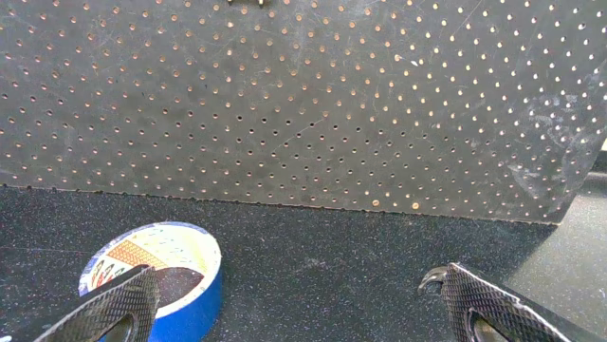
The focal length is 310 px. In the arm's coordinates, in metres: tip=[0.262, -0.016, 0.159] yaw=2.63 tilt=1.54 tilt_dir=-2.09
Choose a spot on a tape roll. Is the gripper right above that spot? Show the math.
Tape roll: pixel (174, 246)
Spot straight below the gripper: below the image
Gap right in the image ≈ -0.094 m
Gap up in the image ≈ 0.119 m
Image right, in the arm's axes = (cos(yaw), sin(yaw)) = (cos(2.63), sin(2.63)) = (-0.872, 0.490)
Image up, in the arm's axes = (-sin(yaw), cos(yaw)) = (-0.490, -0.872)
Move = gap right · image right + gap up · image up = -0.094 · (-0.872, 0.490) + 0.119 · (-0.490, -0.872) = (0.024, -0.150) m
Target = tip + move = (0.262, -0.016) + (0.024, -0.150) = (0.286, -0.166) m
Distance to move = √(0.024² + (-0.150)²) = 0.152 m
Lined up (within 0.02 m)? 0.152 ≥ 0.02, so no
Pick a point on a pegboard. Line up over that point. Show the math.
Pegboard: pixel (405, 105)
Spot straight below the gripper: below the image
Gap right in the image ≈ 0.104 m
Gap up in the image ≈ 0.243 m
Image right, in the arm's axes = (cos(yaw), sin(yaw)) = (cos(2.63), sin(2.63)) = (-0.872, 0.490)
Image up, in the arm's axes = (-sin(yaw), cos(yaw)) = (-0.490, -0.872)
Move = gap right · image right + gap up · image up = 0.104 · (-0.872, 0.490) + 0.243 · (-0.490, -0.872) = (-0.210, -0.161) m
Target = tip + move = (0.262, -0.016) + (-0.210, -0.161) = (0.052, -0.177) m
Distance to move = √((-0.210)² + (-0.161)²) = 0.265 m
Lined up before moving (within 0.02 m)? 0.265 ≥ 0.02, so no
